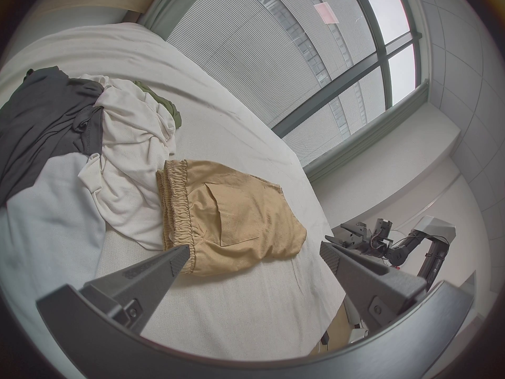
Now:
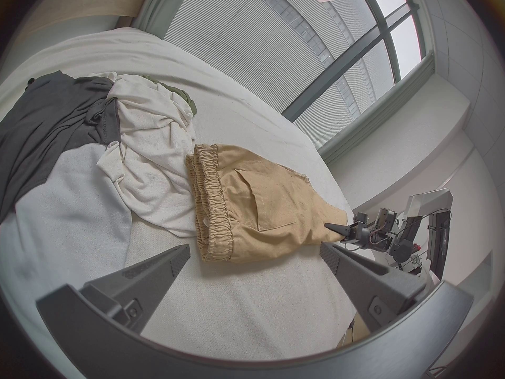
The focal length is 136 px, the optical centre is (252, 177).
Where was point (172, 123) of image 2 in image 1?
[152, 138]
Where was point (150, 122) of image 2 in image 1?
[131, 136]
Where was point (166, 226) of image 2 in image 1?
[136, 238]
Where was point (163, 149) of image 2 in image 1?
[139, 165]
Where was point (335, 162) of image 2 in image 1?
[320, 180]
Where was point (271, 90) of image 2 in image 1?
[264, 104]
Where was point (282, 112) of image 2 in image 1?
[273, 127]
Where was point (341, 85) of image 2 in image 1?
[335, 106]
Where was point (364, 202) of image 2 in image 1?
[345, 221]
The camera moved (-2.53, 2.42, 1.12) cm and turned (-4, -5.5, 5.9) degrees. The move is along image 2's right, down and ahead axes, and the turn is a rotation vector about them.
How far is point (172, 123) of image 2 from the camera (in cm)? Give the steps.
Same point in image 1: (152, 138)
Lens distortion: too large to triangulate
Estimated depth ≈ 18.7 cm
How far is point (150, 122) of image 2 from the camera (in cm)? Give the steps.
Same point in image 1: (131, 136)
Lens distortion: too large to triangulate
Estimated depth ≈ 15.5 cm
